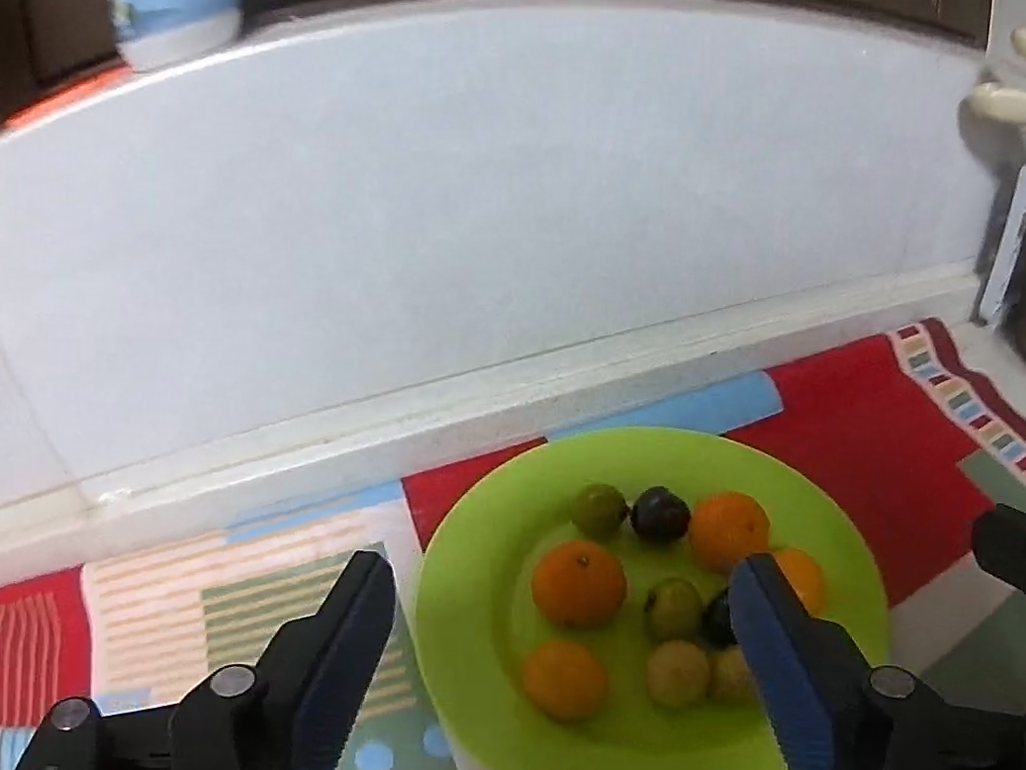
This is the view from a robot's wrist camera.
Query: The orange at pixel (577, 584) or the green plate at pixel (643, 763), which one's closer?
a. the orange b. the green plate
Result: b
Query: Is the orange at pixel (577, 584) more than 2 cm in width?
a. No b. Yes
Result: b
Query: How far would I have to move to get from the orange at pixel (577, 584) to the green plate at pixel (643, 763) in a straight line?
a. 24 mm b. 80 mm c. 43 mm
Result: b
